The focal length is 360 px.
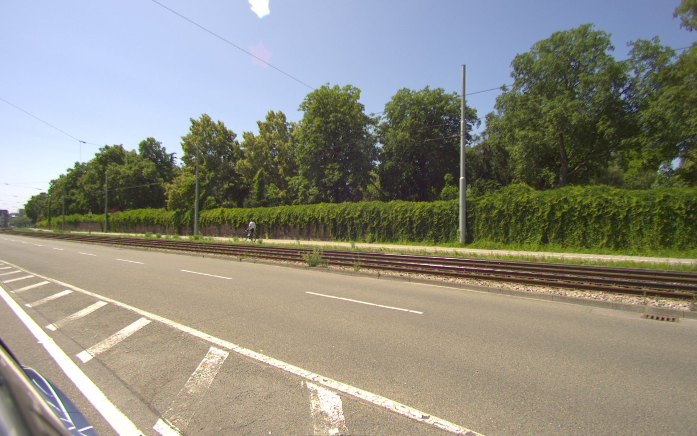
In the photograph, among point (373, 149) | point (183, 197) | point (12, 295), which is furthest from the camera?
point (183, 197)

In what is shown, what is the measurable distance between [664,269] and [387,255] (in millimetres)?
10119

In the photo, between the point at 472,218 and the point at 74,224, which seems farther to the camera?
the point at 74,224

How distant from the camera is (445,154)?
3541cm

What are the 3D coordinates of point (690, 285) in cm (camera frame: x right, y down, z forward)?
(891, 171, 929)

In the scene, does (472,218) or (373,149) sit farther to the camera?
(373,149)

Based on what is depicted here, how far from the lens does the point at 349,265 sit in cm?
1336

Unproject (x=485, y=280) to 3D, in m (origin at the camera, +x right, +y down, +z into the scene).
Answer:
(3.92, 1.71, 9.96)

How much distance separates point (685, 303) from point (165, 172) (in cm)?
7965

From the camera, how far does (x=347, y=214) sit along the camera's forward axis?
2712cm

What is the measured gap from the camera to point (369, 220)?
2577 cm

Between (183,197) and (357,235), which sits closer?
(357,235)

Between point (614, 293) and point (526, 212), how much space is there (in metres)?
11.8

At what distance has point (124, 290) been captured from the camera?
8079 mm

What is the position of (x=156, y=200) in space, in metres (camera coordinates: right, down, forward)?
(-37.09, -3.22, 71.86)

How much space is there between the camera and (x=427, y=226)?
22.9 meters

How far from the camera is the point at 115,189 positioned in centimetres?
6391

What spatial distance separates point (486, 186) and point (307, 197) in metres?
20.6

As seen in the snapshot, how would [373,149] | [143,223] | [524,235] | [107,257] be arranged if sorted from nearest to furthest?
[107,257]
[524,235]
[373,149]
[143,223]

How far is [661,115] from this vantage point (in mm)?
19769

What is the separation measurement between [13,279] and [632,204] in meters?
23.1

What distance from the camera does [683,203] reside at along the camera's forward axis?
15130 mm

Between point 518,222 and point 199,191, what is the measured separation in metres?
35.6
